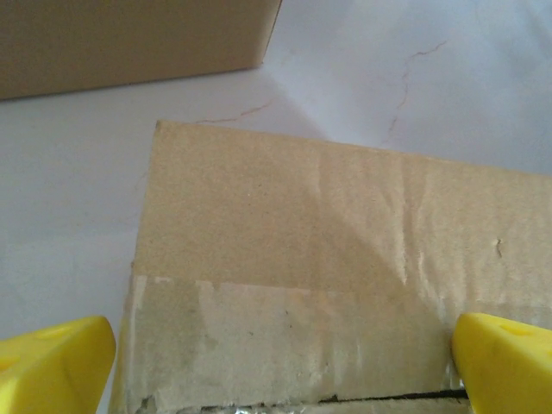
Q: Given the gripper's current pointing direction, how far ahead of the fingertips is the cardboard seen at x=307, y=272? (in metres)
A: 0.01 m
